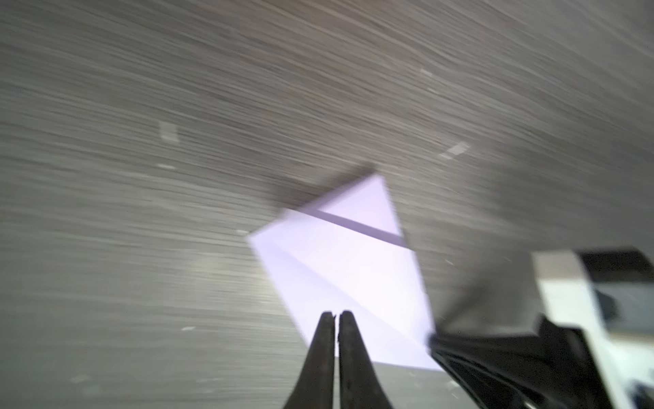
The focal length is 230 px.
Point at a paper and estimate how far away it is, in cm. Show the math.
Position in the image: (346, 269)
Opposite edges: (292, 318), (418, 266)
Size in pixels = sqrt((418 - 292)^2 + (318 - 266)^2) = 136 px
Actual size: about 10.5 cm
Depth = focal length * actual size / size in pixels = 230 * 10.5 / 136 = 17.8 cm
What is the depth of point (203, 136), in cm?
13.2
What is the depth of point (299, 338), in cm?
17.4
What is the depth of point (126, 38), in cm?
11.5
